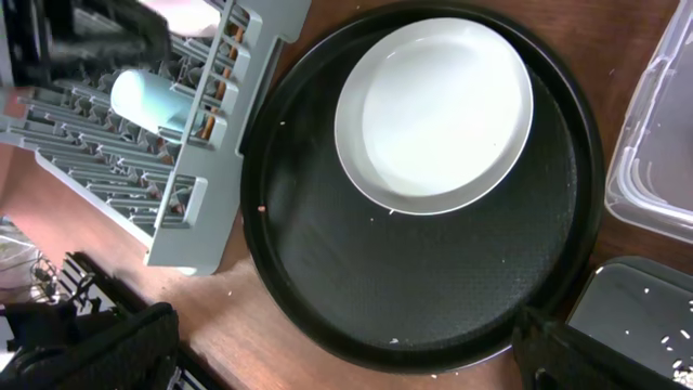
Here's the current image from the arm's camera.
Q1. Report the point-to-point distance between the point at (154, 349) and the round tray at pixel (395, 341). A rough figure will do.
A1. 30 cm

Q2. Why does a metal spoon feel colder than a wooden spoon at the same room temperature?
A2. Metal conducts heat away from the hand more quickly than wood does.

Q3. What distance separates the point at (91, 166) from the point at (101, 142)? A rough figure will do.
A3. 5 cm

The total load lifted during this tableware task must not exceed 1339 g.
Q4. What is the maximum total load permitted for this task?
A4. 1339 g

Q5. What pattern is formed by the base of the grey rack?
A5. The base of the grey rack forms a pattern of repeated slats with open gaps.

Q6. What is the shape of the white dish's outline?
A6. The white dish has a rounded, slightly oval outline.

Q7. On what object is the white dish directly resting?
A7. Tray

